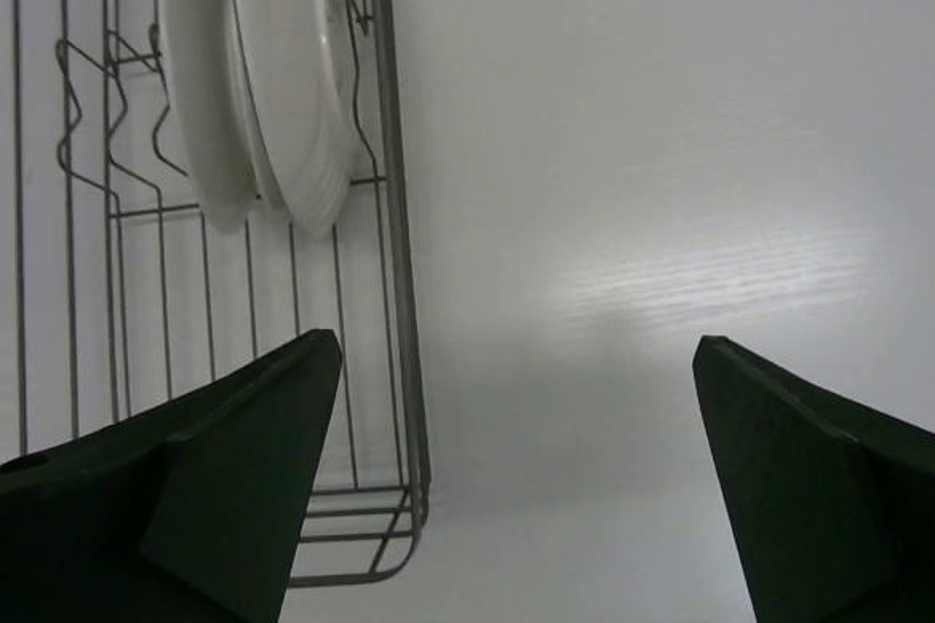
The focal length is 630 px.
Input: gap between jaw tips and the rack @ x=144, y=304?
a. 38.7 cm b. 69.1 cm
Output: a.
